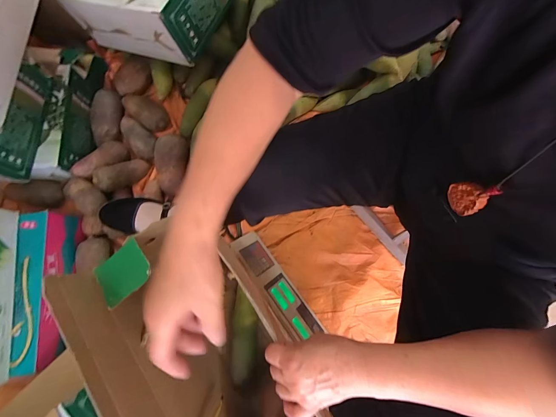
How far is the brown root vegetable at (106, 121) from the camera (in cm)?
73.2
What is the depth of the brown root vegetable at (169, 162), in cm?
70.4
